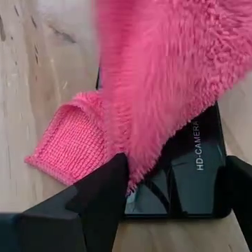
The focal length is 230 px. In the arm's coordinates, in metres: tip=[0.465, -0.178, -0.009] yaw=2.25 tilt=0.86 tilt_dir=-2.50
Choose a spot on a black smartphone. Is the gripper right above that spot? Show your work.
Black smartphone: pixel (189, 168)
Where the gripper would land: (177, 168)
Gap right in the picture ~ 0.005 m
Gap up in the picture ~ 0.000 m
Picture right, in the arm's axes = (cos(yaw), sin(yaw)) = (cos(2.25), sin(2.25)) = (-0.628, 0.778)
Picture up, in the arm's axes = (-sin(yaw), cos(yaw)) = (-0.778, -0.628)
Move = gap right * picture right + gap up * picture up = 0.005 * (-0.628, 0.778) + 0.000 * (-0.778, -0.628) = (-0.003, 0.004) m
New position = tip + move = (0.465, -0.178) + (-0.003, 0.004) = (0.462, -0.174) m
Distance to move = sqrt((-0.003)**2 + 0.004**2) = 0.005 m
Lined up (within 0.02 m)? 0.005 < 0.02, so yes
